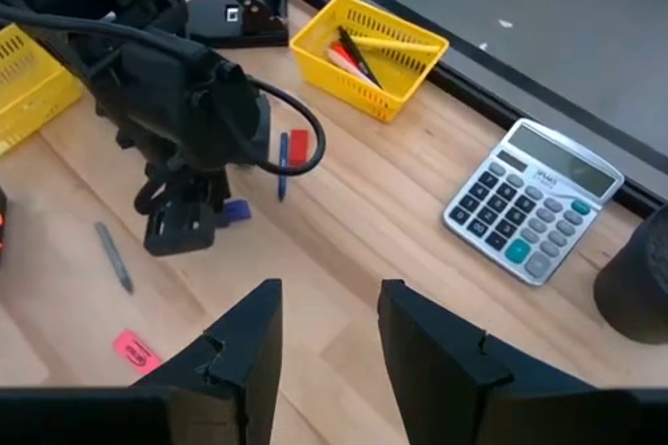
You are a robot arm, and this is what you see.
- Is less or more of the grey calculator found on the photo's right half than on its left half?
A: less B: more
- B
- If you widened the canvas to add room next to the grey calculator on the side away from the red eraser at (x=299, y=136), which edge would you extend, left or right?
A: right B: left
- A
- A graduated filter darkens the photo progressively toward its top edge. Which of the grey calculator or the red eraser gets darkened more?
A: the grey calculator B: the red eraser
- B
